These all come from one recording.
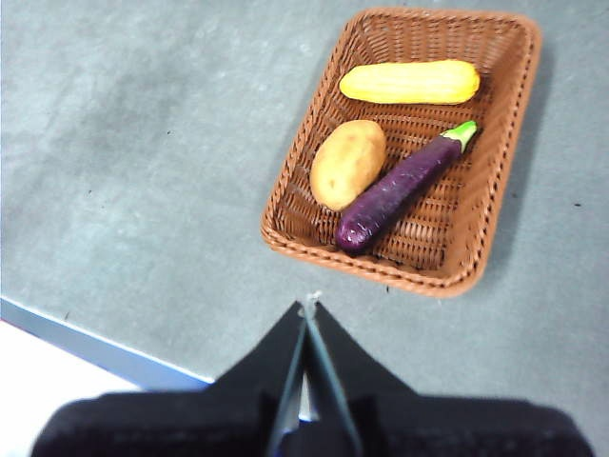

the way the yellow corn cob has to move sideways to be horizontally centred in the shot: left.
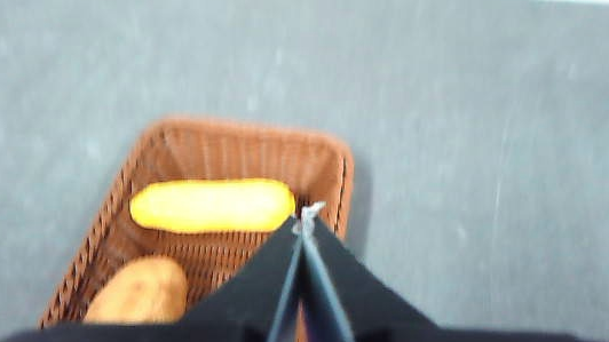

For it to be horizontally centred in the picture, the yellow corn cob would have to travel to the right.
